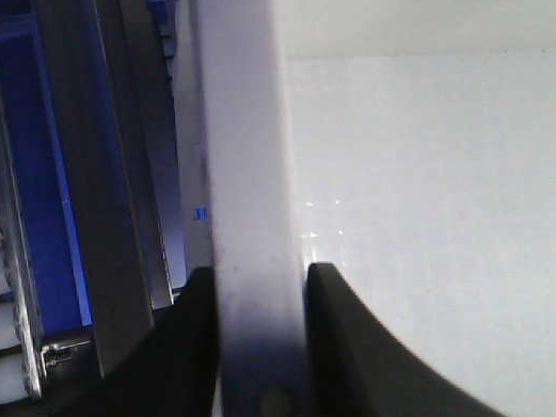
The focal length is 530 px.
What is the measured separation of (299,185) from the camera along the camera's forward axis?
1.029ft

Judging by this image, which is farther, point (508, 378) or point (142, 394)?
point (508, 378)

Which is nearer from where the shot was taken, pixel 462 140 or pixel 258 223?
pixel 258 223

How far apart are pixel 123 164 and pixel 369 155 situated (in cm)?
15.4

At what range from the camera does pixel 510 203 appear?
33.9cm

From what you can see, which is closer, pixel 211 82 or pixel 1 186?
pixel 211 82

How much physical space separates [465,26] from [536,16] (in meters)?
0.04

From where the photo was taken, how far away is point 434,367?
30.9 cm

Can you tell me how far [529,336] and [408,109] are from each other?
0.16 m

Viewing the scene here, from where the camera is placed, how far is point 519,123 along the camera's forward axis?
0.34 m

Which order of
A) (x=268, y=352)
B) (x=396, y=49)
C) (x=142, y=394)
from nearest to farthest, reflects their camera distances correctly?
1. (x=142, y=394)
2. (x=268, y=352)
3. (x=396, y=49)

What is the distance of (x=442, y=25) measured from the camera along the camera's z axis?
0.29 meters

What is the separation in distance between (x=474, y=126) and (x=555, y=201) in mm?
71

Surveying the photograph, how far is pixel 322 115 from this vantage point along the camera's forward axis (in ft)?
1.05

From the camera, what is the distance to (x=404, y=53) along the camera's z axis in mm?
326

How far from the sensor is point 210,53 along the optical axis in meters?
0.09

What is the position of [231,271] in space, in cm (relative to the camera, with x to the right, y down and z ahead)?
(-0.8, 1.1, 9.3)

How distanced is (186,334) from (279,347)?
0.02 meters

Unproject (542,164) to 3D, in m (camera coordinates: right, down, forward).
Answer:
(0.171, -0.029, 0.347)

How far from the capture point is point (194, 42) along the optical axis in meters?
0.09

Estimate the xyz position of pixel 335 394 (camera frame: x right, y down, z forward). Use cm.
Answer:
(1.0, 3.2, 9.3)

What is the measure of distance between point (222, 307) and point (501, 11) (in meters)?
0.26

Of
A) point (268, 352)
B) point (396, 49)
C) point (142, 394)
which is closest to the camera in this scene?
point (142, 394)
